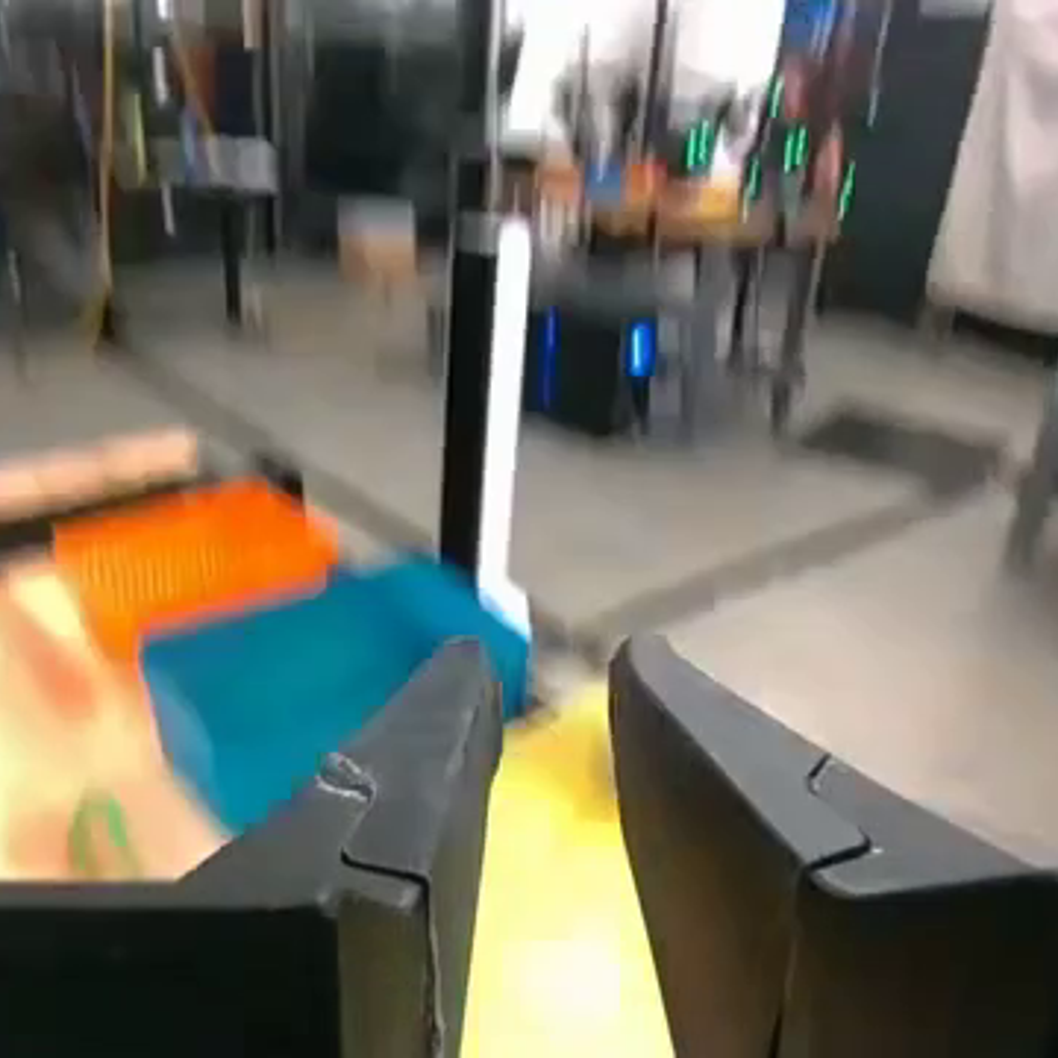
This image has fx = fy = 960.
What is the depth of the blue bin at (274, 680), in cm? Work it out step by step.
True size ≈ 18.9 cm
Opposite edges: (166, 748), (489, 615)
Size in the image = √((489 − 166)² + (748 − 615)²) = 349 px
Depth = focal length × true size ÷ size in the image = 960 × 18.9 ÷ 349 = 52.0 cm
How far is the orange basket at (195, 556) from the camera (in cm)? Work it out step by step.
True size ≈ 15.4 cm
Opposite edges: (77, 600), (302, 513)
Size in the image = √((302 − 77)² + (600 − 513)²) = 241 px
Depth = focal length × true size ÷ size in the image = 960 × 15.4 ÷ 241 = 61.3 cm
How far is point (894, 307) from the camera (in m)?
4.930
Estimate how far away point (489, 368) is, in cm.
195.4
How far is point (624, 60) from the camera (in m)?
4.245
